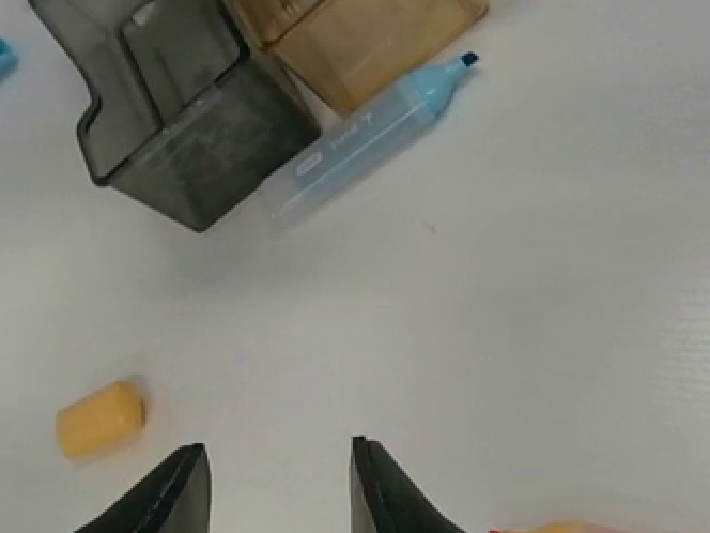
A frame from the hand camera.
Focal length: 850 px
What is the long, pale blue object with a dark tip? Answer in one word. Marker
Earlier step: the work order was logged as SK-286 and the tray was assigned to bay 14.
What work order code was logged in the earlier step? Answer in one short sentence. The work order was logged as SK-286.
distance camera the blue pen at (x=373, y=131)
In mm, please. 340
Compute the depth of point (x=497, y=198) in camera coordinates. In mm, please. 317
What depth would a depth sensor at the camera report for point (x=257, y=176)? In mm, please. 367
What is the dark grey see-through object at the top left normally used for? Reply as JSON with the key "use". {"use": "holding small items"}
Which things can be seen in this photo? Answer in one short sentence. There is a dark grey container, an amber container, a light blue marker, a small yellow cylinder, two black gripper fingers, and parts of a blue object and a red and orange object at the edges.
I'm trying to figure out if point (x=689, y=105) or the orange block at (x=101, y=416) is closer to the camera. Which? point (x=689, y=105)
